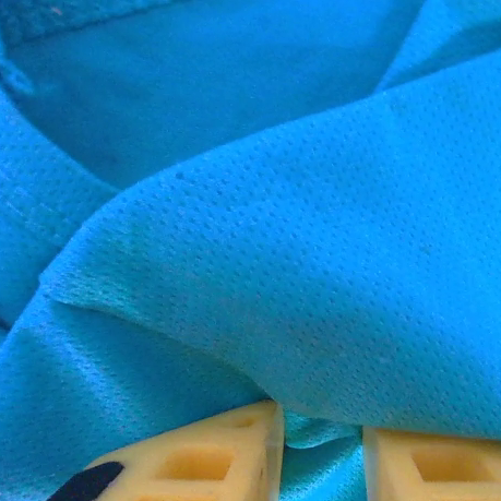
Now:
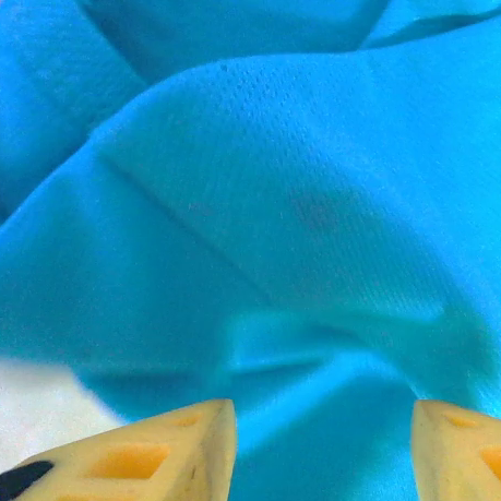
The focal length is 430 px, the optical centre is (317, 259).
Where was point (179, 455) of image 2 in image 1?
on the gripper
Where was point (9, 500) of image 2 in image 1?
on the gripper
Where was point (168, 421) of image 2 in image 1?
on the gripper
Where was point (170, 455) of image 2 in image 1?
on the gripper
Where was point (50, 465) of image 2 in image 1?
on the gripper
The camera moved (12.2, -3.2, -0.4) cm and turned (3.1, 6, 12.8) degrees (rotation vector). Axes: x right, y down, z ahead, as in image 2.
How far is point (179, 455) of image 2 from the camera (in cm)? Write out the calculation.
Same point in image 1: it moves with the camera, so can't triangulate
Estimated depth ~ 6.7 cm
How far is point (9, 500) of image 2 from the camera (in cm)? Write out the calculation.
Same point in image 1: it moves with the camera, so can't triangulate
Estimated depth ~ 5.6 cm
